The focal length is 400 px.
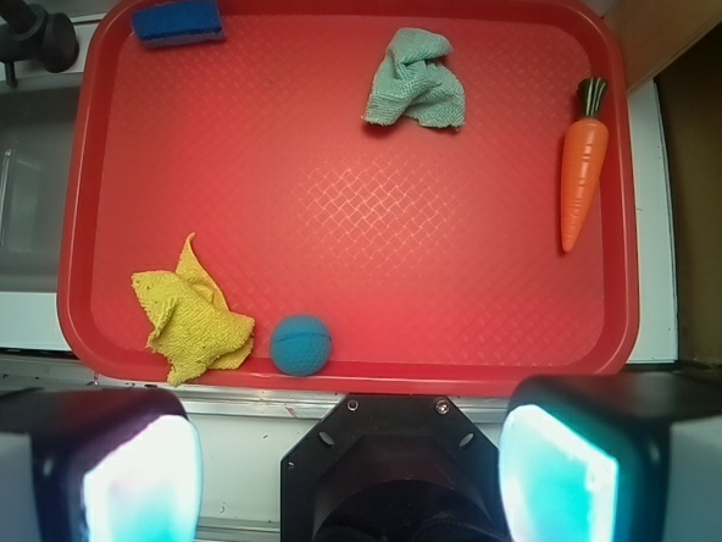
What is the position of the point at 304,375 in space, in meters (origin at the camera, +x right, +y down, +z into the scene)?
(-0.036, 0.067, 0.255)

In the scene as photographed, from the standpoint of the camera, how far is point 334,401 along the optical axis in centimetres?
27.4

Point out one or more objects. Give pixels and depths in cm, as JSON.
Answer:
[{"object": "blue sponge", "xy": [177, 22], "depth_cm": 29.1}, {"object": "yellow cloth", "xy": [189, 319], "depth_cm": 23.6}, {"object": "red tray", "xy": [346, 232], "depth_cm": 29.2}]

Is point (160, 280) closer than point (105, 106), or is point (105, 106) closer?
point (160, 280)

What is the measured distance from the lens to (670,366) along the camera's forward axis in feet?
0.953

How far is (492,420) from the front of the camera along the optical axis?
0.927 feet

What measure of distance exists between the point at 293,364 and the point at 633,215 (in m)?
0.258

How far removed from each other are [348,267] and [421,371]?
0.088 metres

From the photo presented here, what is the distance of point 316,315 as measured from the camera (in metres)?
0.287

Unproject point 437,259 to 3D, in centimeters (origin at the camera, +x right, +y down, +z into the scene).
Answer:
(5.5, -0.8, 29.1)

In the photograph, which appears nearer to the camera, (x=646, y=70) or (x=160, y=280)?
(x=160, y=280)

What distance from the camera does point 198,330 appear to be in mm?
238

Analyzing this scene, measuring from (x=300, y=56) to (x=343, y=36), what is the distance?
0.121 ft

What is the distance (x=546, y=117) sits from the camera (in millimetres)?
302

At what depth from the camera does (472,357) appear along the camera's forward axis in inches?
11.27

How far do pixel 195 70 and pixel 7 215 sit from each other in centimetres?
19.2

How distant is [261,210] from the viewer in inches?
11.50
